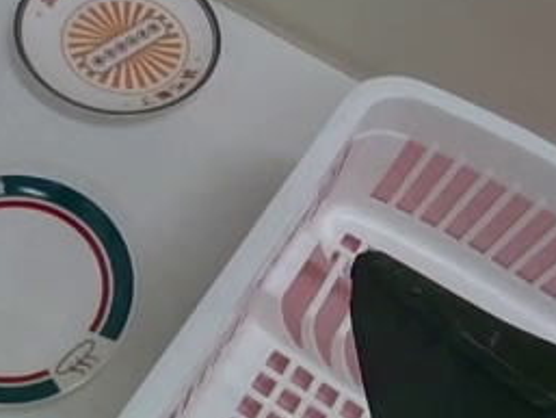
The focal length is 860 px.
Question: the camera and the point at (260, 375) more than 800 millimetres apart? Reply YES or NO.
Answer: NO.

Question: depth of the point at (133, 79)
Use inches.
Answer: Roughly 28.1 inches.

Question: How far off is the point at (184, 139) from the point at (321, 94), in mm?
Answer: Best guess: 135 millimetres.

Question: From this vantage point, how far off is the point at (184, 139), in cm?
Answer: Estimated at 70.2 centimetres.

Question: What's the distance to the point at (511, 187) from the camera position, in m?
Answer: Looks like 0.616 metres.

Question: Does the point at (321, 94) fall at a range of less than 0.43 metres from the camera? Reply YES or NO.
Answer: NO.

